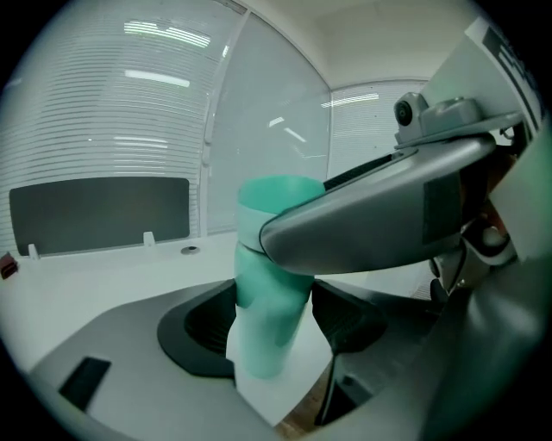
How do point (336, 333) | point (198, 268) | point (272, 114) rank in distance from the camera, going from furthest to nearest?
point (272, 114) → point (198, 268) → point (336, 333)

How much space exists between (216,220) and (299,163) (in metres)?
0.760

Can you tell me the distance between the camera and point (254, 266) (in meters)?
0.068

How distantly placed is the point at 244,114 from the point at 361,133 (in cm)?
121.5

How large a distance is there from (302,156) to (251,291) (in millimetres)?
1091

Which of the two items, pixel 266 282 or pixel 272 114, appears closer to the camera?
pixel 266 282

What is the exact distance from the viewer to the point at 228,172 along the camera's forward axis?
1.964 feet

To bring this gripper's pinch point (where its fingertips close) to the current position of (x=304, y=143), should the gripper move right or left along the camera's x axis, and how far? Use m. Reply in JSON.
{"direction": "right", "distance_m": 0.236}

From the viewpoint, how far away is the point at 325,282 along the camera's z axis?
0.077 meters

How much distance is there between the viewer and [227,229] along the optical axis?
65.5cm

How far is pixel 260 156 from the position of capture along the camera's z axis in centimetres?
70.5

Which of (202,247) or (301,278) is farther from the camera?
(202,247)

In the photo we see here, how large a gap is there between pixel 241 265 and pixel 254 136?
0.758m

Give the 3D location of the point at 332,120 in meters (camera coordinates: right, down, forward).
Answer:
(0.666, -1.151, 1.238)

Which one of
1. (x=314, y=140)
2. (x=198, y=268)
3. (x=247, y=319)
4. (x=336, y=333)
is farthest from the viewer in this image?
(x=314, y=140)

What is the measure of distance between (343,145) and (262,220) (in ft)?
5.229

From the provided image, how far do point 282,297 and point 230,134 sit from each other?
0.703 metres

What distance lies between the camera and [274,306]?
7.0 centimetres

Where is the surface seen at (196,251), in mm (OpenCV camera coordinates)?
(-279, 119, 411)

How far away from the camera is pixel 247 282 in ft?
0.238

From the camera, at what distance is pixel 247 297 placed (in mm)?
75

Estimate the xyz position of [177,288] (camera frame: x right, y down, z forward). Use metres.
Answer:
(-0.226, 0.161, 0.236)

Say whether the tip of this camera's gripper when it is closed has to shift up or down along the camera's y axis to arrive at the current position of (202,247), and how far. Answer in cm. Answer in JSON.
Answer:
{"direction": "down", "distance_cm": 5.9}

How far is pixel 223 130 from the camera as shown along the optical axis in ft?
1.723

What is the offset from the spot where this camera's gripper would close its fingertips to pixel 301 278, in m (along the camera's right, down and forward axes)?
(0.007, -0.019, -0.040)

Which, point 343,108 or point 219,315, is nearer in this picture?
point 219,315

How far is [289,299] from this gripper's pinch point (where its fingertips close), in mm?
40
